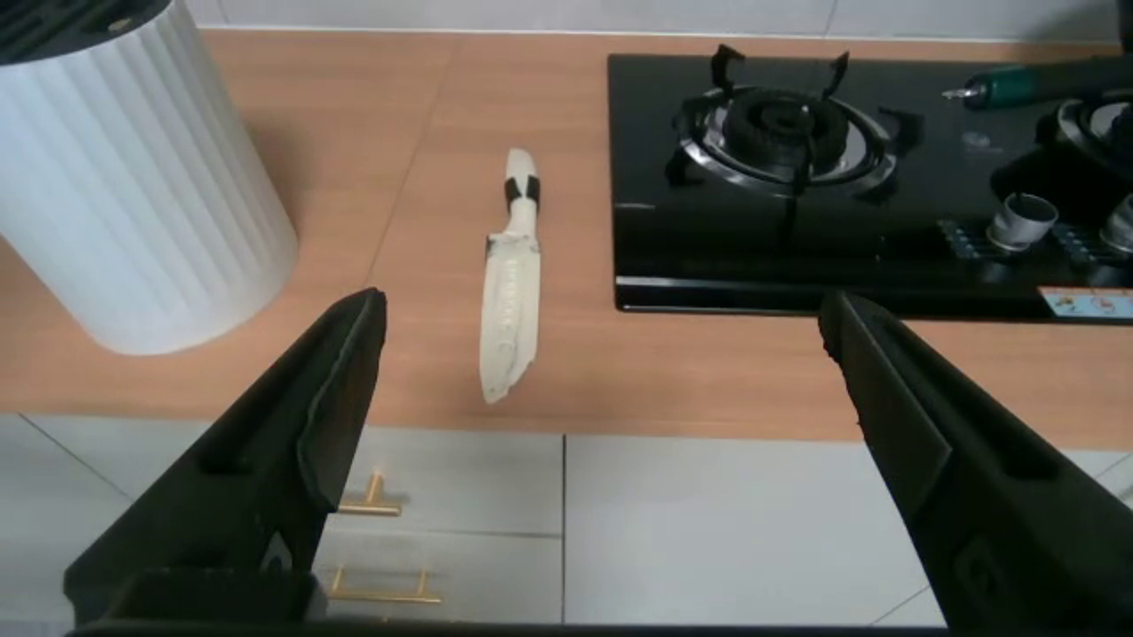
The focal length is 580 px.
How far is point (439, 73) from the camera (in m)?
0.623
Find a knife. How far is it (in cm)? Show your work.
Pixel: (508, 319)
Edge pixels: (485, 275), (538, 277)
Span in pixels = √((538 - 485)² + (277 - 275)²) = 53 px
Physical span ≈ 3.9 cm
Depth = focal length · physical span / span in pixels = 580 · 3.9 / 53 = 42.7 cm
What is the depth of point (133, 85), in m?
0.304
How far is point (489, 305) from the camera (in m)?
0.409
